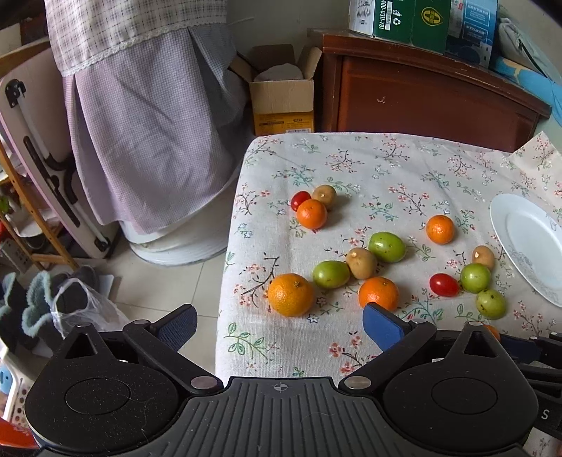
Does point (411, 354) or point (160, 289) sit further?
point (160, 289)

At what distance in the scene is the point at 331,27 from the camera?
0.543 m

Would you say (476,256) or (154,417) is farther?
(476,256)

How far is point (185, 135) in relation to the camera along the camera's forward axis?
1.415ft

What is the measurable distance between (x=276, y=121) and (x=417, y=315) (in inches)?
18.39

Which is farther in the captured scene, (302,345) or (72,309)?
(72,309)

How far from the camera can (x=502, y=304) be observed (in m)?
0.173

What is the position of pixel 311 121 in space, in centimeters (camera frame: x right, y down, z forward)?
(6.3, -25.8, 51.7)

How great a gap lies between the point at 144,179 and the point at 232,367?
41.8cm

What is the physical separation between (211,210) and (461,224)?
0.490m

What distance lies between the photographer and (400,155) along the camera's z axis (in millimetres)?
359

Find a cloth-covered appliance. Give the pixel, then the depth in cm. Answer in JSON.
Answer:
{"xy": [147, 140], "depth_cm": 40.9}

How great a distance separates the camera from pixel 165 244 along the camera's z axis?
590mm

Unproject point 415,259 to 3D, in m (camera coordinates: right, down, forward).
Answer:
(0.134, 0.016, 0.238)

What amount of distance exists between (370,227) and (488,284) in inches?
5.51

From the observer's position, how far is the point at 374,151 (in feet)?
1.196

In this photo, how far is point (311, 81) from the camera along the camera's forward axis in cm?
43.8

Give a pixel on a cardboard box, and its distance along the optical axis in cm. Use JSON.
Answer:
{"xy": [282, 102], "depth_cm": 46.9}

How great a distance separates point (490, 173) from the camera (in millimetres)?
330
